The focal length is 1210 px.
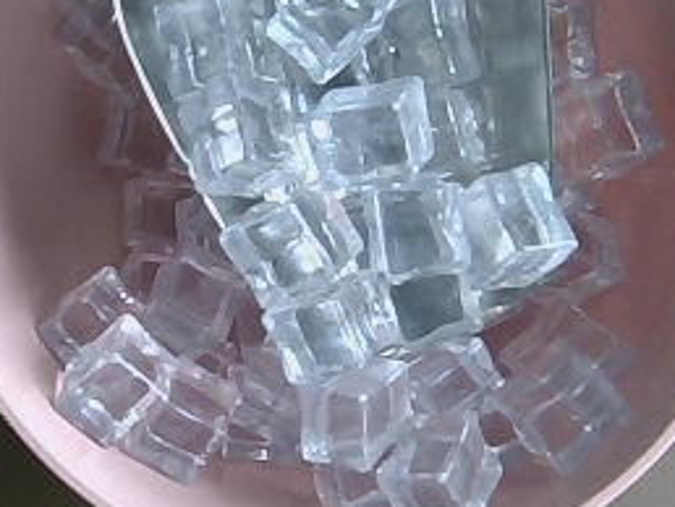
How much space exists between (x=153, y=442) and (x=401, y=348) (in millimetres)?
69

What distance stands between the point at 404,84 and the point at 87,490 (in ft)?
0.393

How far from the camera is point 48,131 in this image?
0.337 meters

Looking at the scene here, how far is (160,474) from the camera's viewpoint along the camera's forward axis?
31.3 centimetres

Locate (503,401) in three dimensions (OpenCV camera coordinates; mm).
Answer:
(42, 38, 309)

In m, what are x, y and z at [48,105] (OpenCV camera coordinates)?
(-0.081, -0.041, 0.335)

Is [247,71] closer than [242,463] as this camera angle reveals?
Yes

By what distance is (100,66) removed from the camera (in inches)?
13.30

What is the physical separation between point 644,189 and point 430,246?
0.271ft

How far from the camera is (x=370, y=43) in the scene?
0.963 feet

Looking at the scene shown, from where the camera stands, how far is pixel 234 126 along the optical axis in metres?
0.291

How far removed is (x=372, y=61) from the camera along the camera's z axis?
0.295 m

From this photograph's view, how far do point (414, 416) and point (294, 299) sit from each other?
43mm

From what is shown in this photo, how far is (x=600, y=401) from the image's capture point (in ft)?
1.002

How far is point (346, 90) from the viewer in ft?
0.965

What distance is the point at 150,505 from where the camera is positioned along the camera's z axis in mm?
290

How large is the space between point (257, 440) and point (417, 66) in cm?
10.8

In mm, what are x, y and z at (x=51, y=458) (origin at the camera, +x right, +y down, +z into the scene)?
(-67, 48, 274)

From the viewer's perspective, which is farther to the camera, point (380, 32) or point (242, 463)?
point (242, 463)

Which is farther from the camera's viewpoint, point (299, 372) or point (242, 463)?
point (242, 463)

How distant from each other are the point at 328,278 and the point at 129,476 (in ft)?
0.234
